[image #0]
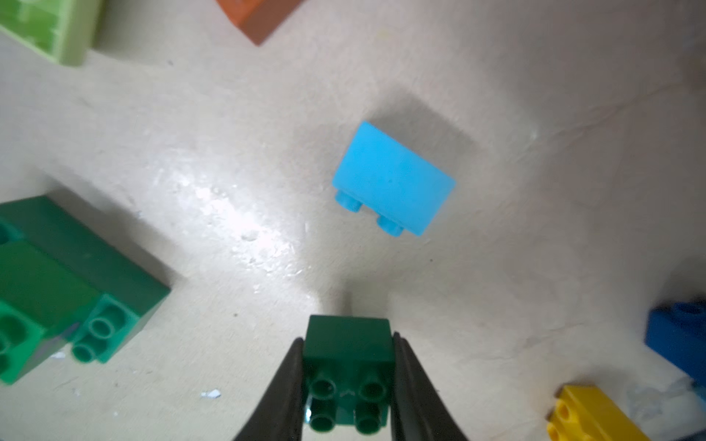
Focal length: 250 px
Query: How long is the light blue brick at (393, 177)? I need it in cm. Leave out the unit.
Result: 3.1
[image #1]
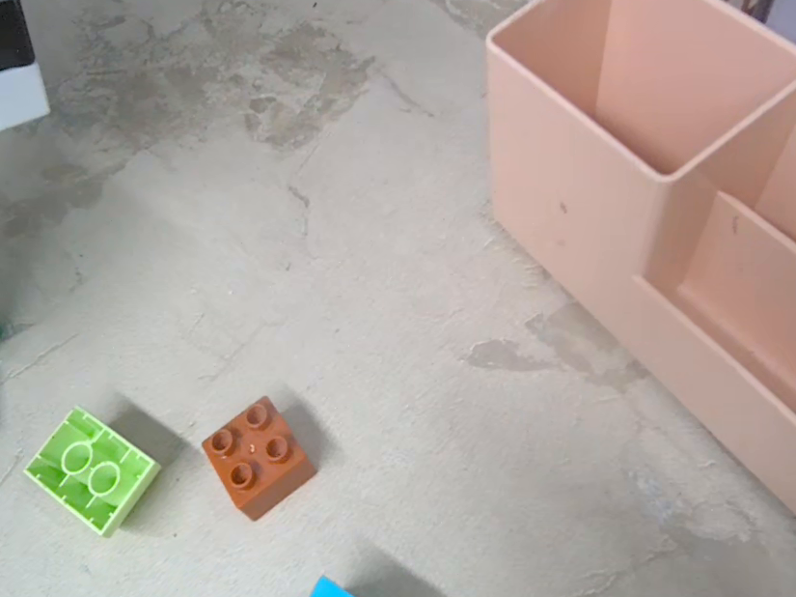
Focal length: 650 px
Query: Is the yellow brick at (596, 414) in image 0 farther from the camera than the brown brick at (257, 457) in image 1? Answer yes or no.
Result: No.
